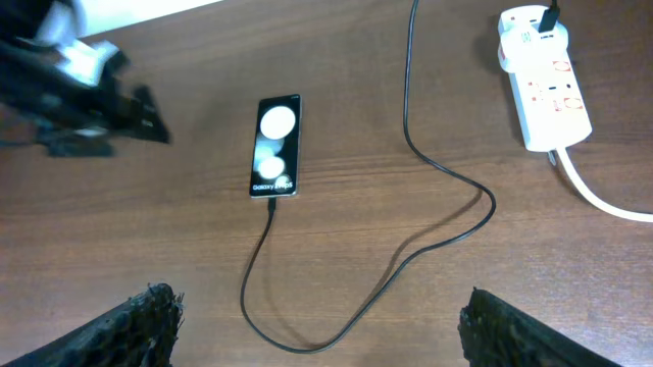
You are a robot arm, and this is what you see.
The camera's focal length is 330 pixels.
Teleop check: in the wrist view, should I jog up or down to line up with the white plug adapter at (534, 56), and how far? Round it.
Up by 0.05 meters.

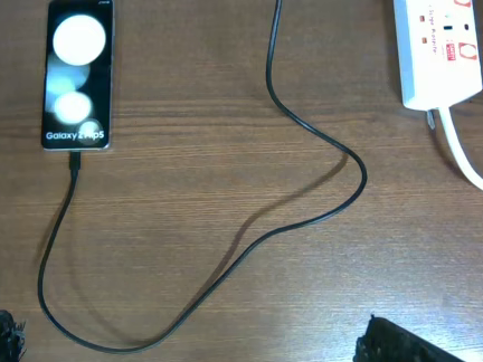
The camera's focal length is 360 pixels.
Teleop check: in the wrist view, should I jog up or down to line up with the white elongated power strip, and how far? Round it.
Up by 0.06 meters.

